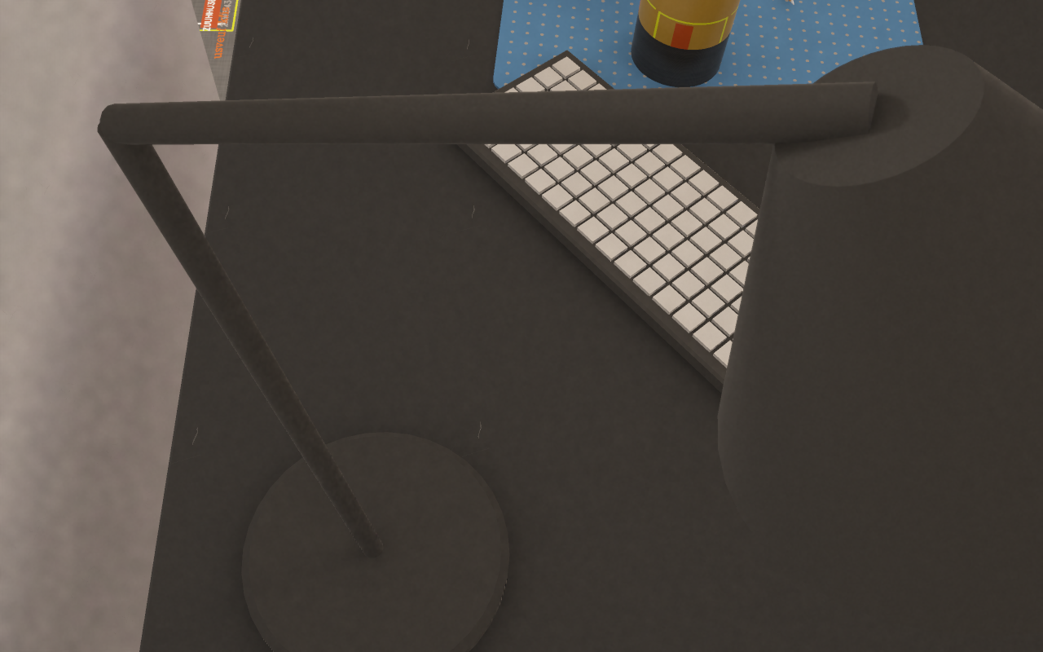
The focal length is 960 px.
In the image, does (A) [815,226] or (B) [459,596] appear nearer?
(A) [815,226]

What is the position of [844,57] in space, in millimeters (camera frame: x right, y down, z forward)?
(274, -228, 816)

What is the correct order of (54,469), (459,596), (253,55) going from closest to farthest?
(459,596) → (54,469) → (253,55)

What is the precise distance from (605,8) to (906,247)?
702 mm

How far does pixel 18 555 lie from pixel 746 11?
0.72 m

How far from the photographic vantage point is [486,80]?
2.560 ft

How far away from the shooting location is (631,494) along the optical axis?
1.957ft

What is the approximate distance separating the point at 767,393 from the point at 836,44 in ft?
2.26

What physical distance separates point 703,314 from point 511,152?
0.19m

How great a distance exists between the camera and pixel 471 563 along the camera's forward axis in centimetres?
54.9

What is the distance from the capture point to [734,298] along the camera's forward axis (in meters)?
0.66

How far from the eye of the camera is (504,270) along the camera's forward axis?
0.68 metres

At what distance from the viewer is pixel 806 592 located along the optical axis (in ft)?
1.87

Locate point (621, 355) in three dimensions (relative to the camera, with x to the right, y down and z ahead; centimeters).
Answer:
(6.7, 2.0, 64.9)

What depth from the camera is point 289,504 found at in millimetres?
562

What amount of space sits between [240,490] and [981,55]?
704mm

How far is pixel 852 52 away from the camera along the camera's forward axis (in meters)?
0.82

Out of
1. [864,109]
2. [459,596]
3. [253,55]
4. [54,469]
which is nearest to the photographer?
[864,109]

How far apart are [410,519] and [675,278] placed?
0.25 m

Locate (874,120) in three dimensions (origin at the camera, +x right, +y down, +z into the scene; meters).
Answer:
(0.069, -0.040, 0.188)

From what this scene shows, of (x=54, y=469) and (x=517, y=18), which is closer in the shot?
(x=54, y=469)

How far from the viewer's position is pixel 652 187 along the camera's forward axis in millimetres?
704

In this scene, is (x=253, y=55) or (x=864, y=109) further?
(x=253, y=55)
